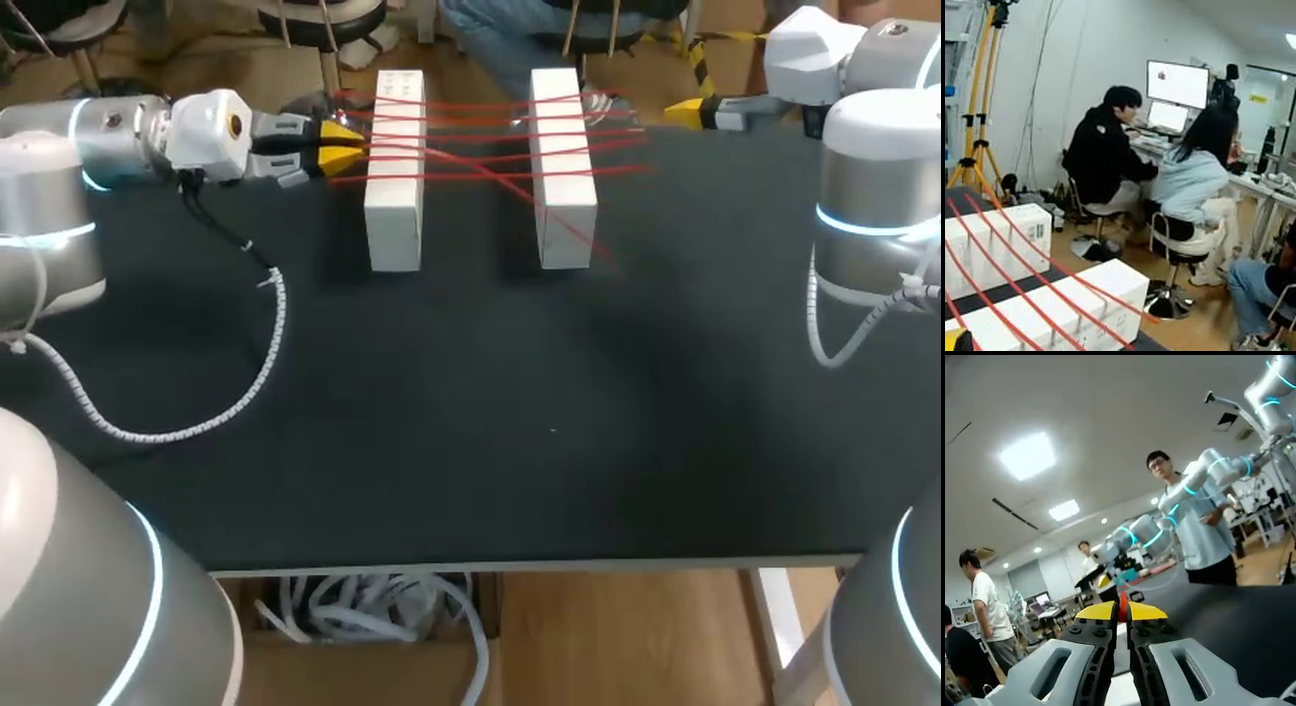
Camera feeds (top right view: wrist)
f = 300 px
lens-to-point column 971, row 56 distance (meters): 1.7
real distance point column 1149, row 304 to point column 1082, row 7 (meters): 2.8
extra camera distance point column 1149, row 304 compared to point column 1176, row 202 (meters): 0.3
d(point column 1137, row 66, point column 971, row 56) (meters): 2.2
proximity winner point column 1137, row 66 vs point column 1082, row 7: point column 1082, row 7
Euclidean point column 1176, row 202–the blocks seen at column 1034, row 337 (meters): 1.1
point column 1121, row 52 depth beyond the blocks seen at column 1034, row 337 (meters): 3.1
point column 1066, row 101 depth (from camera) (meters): 3.0
